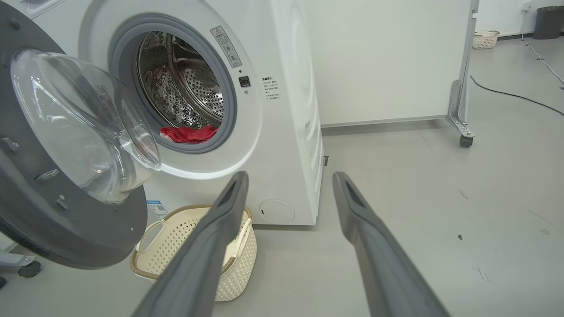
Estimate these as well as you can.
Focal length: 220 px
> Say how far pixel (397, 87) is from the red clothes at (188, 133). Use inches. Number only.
30.1
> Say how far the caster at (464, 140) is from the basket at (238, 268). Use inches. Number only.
33.1
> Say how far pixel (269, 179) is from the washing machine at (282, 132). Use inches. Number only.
5.2
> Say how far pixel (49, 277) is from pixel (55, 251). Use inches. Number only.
28.0
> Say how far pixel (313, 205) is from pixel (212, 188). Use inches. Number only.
10.5
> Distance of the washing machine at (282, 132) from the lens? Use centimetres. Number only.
44.3
